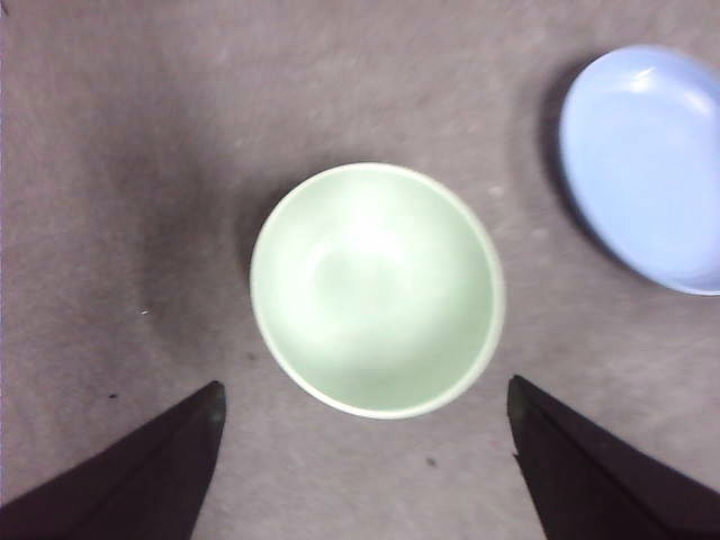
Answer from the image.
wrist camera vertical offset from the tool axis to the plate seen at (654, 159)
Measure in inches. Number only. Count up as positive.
0.5
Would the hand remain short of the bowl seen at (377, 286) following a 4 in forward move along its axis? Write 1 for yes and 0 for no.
1
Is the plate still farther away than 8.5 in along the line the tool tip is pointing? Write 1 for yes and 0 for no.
1
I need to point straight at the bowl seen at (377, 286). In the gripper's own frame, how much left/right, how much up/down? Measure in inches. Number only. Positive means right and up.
(0.2, -2.0)
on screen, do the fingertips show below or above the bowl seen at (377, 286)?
below
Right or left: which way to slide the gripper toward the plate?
right
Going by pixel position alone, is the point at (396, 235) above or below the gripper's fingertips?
above
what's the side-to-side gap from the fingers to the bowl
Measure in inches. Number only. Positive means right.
0.2
